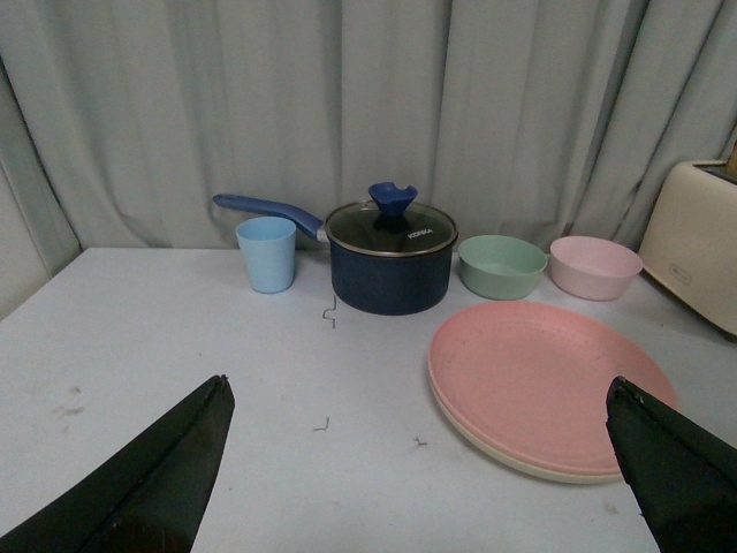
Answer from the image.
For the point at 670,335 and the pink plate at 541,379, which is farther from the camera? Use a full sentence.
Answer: Looking at the point at 670,335 and the pink plate at 541,379, the one further back is the point at 670,335.
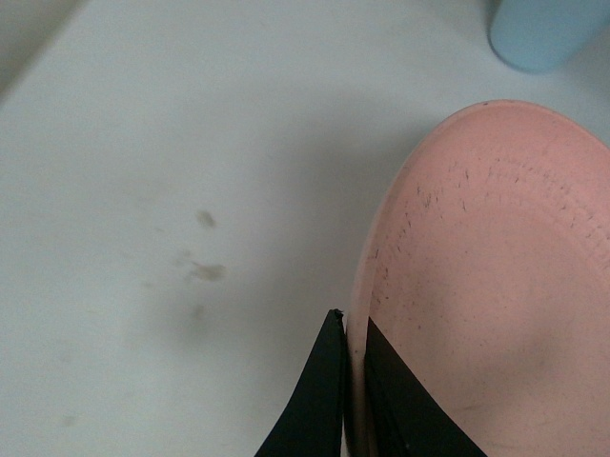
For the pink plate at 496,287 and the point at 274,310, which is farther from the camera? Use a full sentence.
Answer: Looking at the pink plate at 496,287 and the point at 274,310, the one further back is the point at 274,310.
